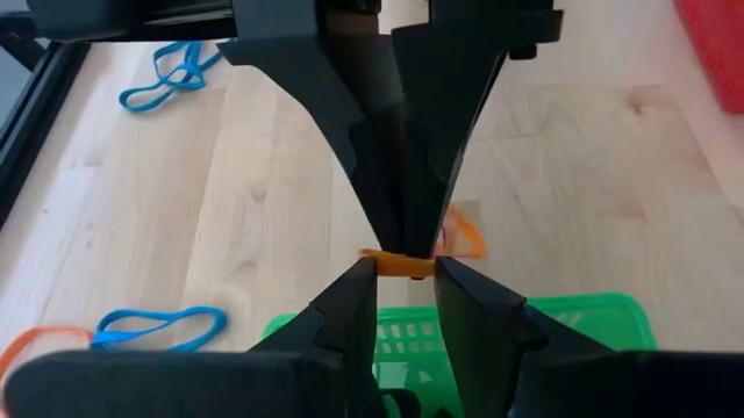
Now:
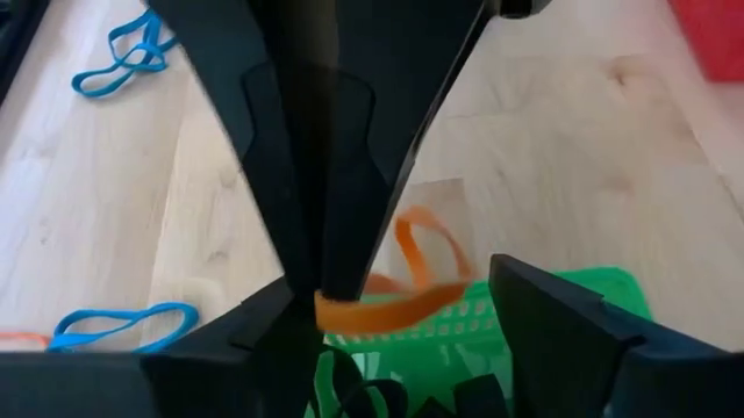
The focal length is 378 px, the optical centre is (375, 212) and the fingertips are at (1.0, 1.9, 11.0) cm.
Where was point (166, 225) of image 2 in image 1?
[200, 233]
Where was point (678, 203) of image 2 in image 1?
[692, 230]
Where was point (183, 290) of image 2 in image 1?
[213, 296]
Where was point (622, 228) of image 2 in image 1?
[634, 252]
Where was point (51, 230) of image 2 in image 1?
[96, 234]
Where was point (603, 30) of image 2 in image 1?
[621, 60]
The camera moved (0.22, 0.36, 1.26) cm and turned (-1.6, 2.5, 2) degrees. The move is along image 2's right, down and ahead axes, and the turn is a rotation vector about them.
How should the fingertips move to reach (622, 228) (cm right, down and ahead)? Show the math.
Same point in image 1: (634, 252)
Lens distortion: small
With the camera's turn undone = (634, 252) rotated by (1.6, -2.5, -2) degrees = (611, 232)
Shift in x = 611 - 622 = -11 px
Pixels from centre = 611 - 375 = 236 px
Depth = (focal length × move right - pixels from centre × move ahead) / shift = (378 × 0.22 - 236 × 1.26) / (-11) = (83.16 - 297.36) / (-11) = -214.2 / (-11) = 19.5 cm
Right of the camera ≈ 12.9 cm
Down from the camera ≈ 0.8 cm
Offset = (right, down, depth) - fingertips = (12.9, 0.8, 19.5) - (1.0, 1.9, 11.0) = (11.9, -1.1, 8.5) cm
Would closing now pinch that exact spot? no
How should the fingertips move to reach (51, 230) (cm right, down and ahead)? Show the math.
Same point in image 1: (96, 234)
Lens distortion: small
With the camera's turn undone = (96, 234) rotated by (1.6, -2.5, -2) degrees = (71, 234)
Shift in x = 71 - 51 = 20 px
Pixels from centre = 71 - 375 = -304 px
Depth = (focal length × move right - pixels from centre × move ahead) / shift = (378 × 0.22 - (-304) × 1.26) / 20 = (83.16 - (-383.04)) / 20 = 466.2 / 20 = 23.3 cm
Right of the camera ≈ -20.3 cm
Down from the camera ≈ 1.1 cm
Offset = (right, down, depth) - fingertips = (-20.3, 1.1, 23.3) - (1.0, 1.9, 11.0) = (-21.3, -0.8, 12.3) cm
Would closing now pinch that exact spot? no
